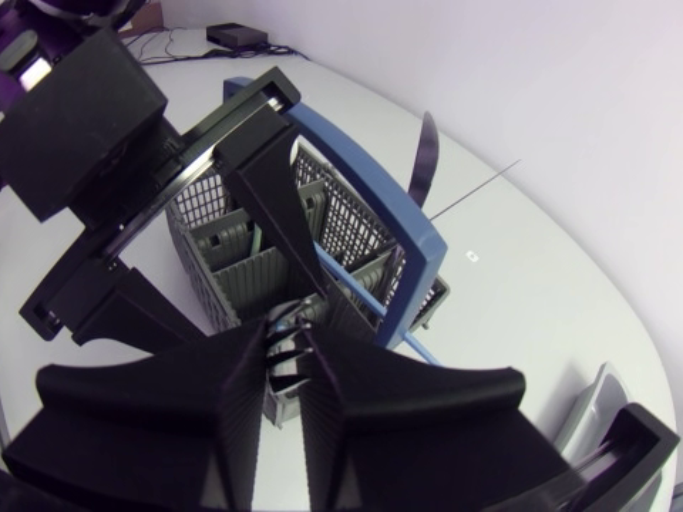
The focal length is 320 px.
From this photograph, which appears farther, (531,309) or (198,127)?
(531,309)

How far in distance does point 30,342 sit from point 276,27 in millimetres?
1072

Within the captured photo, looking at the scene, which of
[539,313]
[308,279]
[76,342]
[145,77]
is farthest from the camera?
[539,313]

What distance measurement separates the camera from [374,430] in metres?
0.04

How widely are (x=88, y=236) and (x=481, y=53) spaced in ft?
2.23

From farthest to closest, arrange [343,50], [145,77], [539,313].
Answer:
[343,50]
[539,313]
[145,77]

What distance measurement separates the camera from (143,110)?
0.05 m

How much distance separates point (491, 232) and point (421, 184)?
0.30 meters

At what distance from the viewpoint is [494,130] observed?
0.58 meters

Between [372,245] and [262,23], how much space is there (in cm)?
103.7

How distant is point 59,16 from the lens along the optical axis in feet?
0.18

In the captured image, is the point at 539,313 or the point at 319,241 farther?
the point at 539,313

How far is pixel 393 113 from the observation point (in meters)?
0.68

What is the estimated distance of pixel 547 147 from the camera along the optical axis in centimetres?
50.8

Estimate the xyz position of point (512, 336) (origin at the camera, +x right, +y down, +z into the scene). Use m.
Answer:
(0.223, 0.103, 0.366)

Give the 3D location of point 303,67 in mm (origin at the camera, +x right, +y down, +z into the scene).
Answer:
(-87, -523, 787)

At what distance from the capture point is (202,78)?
2.192 feet

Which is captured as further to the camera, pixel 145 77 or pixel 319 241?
pixel 319 241

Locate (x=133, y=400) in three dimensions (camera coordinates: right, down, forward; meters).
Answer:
(-0.028, 0.021, 0.035)

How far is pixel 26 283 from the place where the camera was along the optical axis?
10.45 inches

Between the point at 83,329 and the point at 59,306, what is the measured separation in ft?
0.05

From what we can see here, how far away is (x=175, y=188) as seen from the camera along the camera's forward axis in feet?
0.38

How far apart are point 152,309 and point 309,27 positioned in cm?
94.8
